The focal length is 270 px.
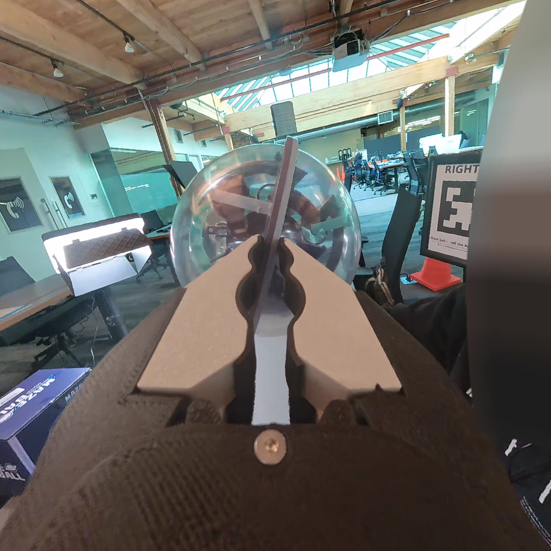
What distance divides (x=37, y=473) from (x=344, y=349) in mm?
70

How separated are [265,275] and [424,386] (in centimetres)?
8.9

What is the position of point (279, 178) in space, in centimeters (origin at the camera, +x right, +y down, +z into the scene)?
(0.2, -5.1, 13.7)

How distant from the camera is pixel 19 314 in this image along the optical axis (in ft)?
4.981

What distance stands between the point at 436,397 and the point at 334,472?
0.032 metres

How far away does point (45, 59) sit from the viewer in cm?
377.2

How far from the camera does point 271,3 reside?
3.636 m

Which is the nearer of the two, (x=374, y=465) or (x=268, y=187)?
(x=374, y=465)

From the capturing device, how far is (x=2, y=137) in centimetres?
408.2

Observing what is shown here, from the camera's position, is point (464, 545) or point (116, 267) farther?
point (116, 267)

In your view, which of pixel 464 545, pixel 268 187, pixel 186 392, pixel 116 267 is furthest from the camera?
pixel 116 267

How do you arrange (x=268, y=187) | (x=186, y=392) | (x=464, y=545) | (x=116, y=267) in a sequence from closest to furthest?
(x=464, y=545)
(x=186, y=392)
(x=268, y=187)
(x=116, y=267)

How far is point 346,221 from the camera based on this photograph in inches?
6.47

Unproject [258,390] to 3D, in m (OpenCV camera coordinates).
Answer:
(-0.035, 0.239, 0.569)

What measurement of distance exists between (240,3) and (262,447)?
5123 millimetres

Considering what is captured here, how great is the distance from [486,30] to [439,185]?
6.327m

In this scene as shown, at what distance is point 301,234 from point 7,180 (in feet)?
19.444

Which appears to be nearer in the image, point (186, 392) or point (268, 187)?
point (186, 392)

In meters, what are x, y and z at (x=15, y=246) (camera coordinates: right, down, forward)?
(-4.105, -0.475, 4.149)

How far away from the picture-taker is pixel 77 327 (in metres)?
3.014

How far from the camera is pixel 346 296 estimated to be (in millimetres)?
94

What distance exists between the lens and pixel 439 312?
17.45 inches

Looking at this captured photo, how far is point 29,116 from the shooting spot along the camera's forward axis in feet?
14.015
